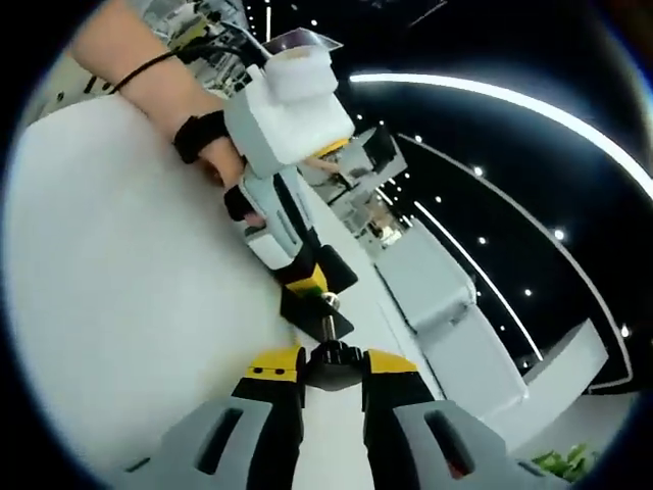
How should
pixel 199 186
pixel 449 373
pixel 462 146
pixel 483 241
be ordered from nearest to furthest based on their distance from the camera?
pixel 199 186 → pixel 449 373 → pixel 462 146 → pixel 483 241

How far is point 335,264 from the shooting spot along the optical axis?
190 millimetres

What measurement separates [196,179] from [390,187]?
540.6cm

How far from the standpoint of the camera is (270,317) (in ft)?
0.443

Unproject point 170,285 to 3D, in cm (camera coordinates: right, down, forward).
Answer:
(-7.7, 1.8, 7.8)

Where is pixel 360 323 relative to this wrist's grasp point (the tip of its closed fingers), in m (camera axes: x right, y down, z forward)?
(0.025, 0.055, 0.166)

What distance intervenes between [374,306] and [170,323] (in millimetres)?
423

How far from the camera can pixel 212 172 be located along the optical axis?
0.174m

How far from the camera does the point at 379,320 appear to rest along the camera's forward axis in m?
0.407

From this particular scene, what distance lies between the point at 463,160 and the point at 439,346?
3596mm

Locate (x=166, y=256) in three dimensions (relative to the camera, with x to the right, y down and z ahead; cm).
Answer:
(-8.5, 0.5, 8.4)

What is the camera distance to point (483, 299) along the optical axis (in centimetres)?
413.5

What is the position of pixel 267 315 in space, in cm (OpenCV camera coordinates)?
(-4.5, 4.7, 13.4)

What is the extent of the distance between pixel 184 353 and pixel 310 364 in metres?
0.067

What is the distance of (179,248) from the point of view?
95 mm

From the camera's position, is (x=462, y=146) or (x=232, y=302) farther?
(x=462, y=146)

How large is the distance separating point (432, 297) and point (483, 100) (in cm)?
281.3

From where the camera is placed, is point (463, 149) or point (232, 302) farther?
point (463, 149)

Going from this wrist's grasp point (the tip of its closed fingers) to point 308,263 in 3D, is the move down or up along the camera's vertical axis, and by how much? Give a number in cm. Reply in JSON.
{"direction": "up", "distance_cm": 4.2}

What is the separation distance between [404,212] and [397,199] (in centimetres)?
38.7

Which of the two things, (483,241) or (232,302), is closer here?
(232,302)

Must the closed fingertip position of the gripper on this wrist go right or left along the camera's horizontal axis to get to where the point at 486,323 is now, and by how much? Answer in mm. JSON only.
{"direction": "right", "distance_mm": 470}

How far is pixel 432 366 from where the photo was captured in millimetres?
587

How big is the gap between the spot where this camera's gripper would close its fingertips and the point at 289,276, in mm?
69

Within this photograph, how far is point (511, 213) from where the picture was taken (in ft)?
8.599

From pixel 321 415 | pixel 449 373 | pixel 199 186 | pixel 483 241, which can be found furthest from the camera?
pixel 483 241

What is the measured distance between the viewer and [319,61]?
0.274 feet
